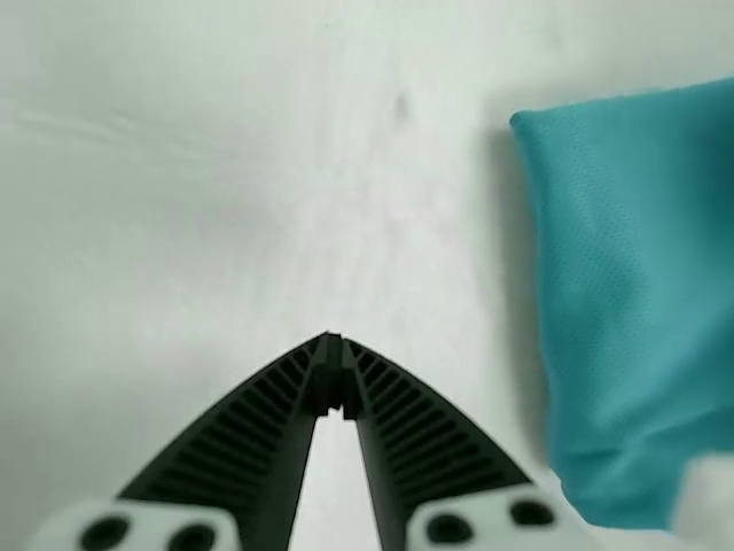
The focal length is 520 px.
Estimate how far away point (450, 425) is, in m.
0.097
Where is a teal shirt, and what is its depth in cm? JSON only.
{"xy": [642, 286], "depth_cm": 17.0}
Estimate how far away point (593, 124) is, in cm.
17.1
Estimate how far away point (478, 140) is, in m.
0.175
